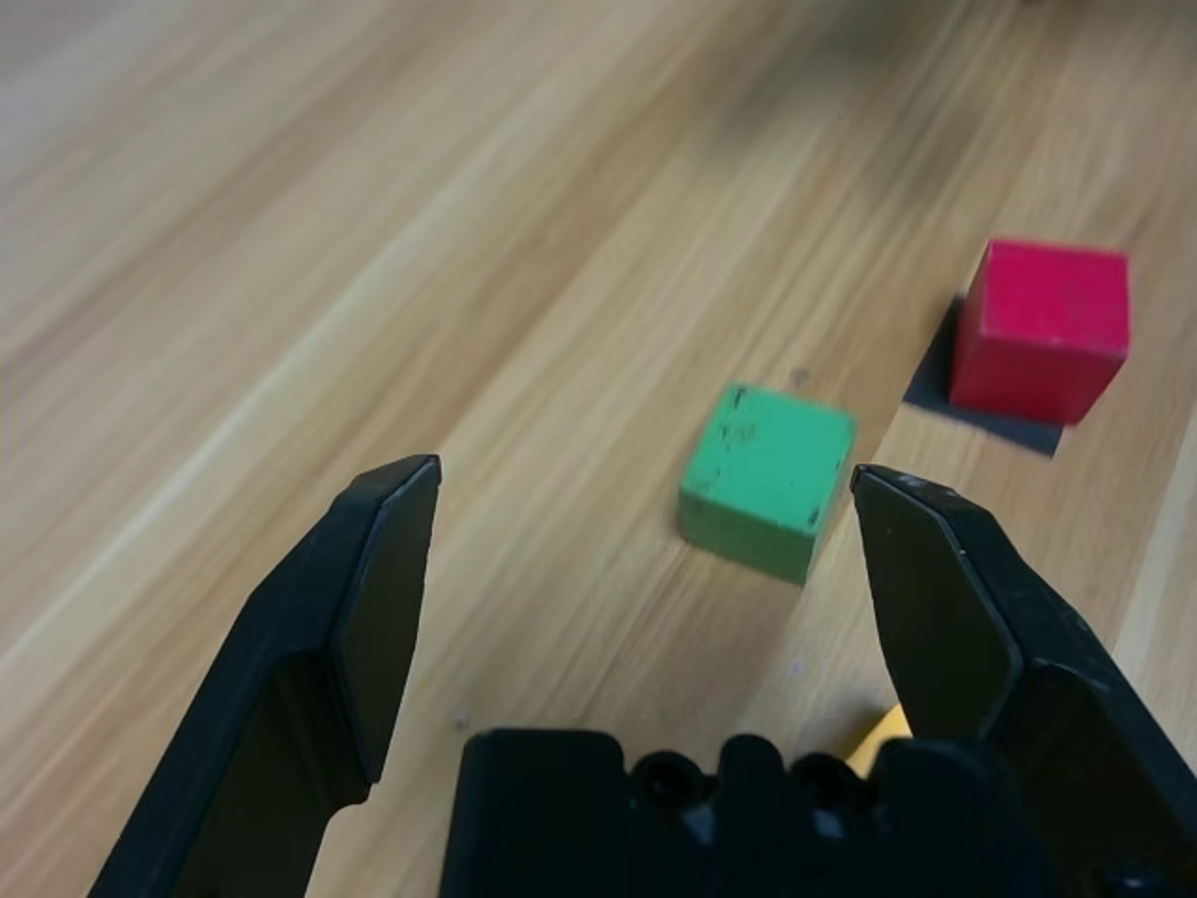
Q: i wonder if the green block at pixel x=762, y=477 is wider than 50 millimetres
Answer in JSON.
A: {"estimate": false}
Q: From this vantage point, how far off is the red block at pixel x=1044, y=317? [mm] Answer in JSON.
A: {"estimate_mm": 215}
